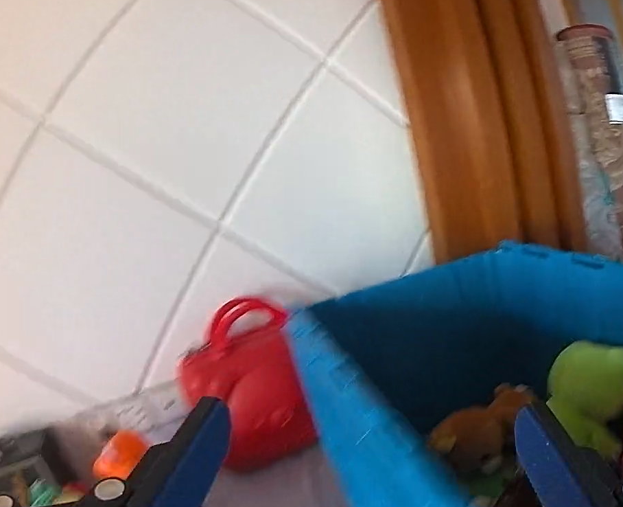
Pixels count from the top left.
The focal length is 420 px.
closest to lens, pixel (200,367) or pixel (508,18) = pixel (200,367)
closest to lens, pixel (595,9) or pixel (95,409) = pixel (95,409)
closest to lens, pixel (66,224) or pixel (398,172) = pixel (66,224)
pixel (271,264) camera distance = 0.83 m
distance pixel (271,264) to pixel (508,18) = 0.81 m
